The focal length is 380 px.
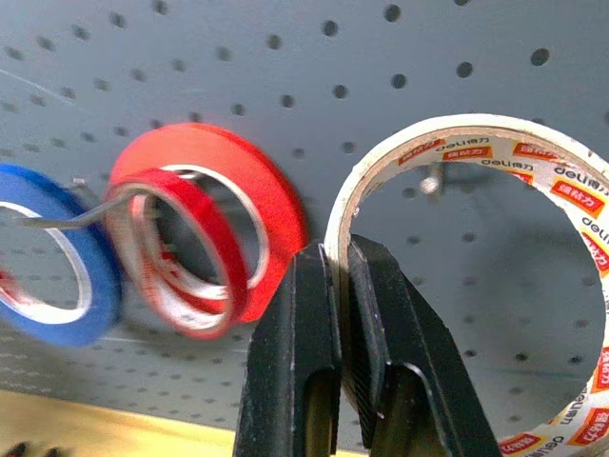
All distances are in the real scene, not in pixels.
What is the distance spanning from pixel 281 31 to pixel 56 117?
0.411 feet

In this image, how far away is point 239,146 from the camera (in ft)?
0.514

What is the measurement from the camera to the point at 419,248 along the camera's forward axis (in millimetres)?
175

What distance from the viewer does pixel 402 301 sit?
69 millimetres

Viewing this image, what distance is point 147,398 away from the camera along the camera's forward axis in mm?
295

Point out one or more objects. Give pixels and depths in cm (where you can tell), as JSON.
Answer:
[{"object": "tape", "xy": [455, 128], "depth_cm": 8.9}, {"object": "bare wire hook", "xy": [433, 182]}]

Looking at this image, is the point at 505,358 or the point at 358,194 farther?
the point at 505,358

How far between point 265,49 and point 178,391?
0.248 meters

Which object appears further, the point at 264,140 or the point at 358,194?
the point at 264,140

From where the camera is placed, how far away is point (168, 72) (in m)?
0.164

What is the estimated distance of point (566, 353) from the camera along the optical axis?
18.5 centimetres

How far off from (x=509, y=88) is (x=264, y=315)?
12.5cm

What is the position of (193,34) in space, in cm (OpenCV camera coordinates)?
(-4.3, -7.9, 15.4)

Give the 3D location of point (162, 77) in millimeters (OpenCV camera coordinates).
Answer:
(-61, -66, 167)

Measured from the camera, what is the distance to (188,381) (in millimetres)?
274

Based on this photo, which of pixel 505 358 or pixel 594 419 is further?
pixel 505 358

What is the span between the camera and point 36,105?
0.615 feet

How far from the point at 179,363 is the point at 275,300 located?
22.8 cm
